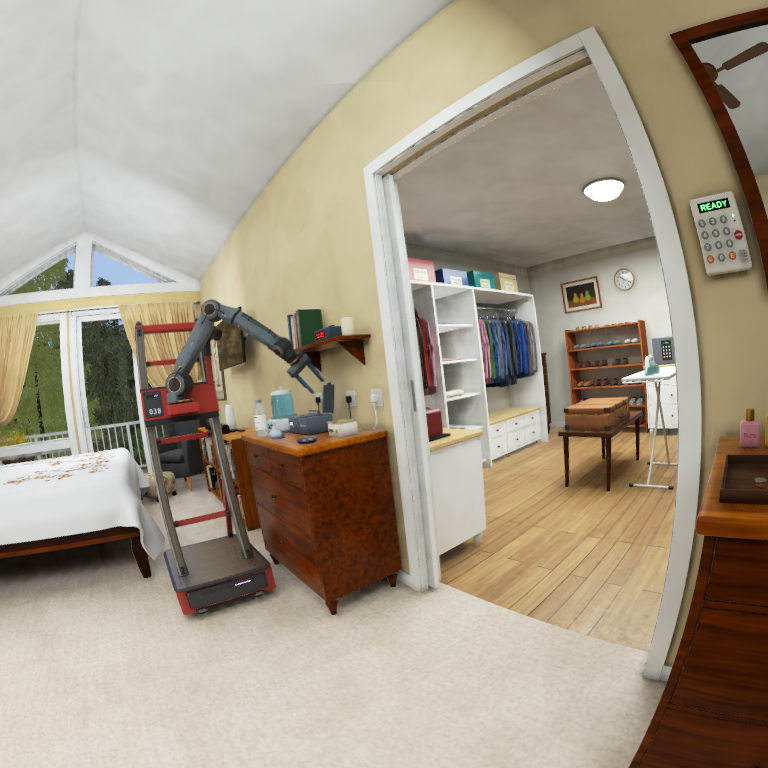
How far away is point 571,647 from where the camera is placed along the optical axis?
109.6cm

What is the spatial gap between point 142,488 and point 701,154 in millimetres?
4674

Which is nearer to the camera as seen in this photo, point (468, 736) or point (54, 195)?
point (468, 736)

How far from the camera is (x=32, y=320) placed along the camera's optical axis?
3424mm

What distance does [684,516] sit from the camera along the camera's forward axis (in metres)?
0.776

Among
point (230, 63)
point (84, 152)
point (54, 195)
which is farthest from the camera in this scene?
point (54, 195)

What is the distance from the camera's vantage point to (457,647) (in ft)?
4.120

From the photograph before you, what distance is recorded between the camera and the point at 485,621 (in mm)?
1398

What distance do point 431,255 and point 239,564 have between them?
12.133 feet

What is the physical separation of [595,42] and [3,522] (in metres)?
3.474

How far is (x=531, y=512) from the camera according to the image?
251.0 cm

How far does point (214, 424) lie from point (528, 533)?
1.999 metres

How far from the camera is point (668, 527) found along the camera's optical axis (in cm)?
176.0

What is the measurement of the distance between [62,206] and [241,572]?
14.500 ft

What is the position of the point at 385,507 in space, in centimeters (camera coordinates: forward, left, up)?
(176.9, -0.7, -58.9)

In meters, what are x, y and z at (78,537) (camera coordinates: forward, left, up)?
(1.645, 1.814, -0.911)

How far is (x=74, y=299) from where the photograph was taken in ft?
12.688

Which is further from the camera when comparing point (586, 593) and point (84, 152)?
point (84, 152)

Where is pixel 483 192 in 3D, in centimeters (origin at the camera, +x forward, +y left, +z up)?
(282.8, -82.0, 157.9)

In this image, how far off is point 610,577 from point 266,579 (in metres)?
1.740

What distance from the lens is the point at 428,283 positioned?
11.109 ft

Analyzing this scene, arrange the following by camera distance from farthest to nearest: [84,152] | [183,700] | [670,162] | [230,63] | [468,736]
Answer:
[84,152], [230,63], [183,700], [468,736], [670,162]

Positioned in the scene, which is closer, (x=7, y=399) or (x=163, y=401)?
(x=163, y=401)
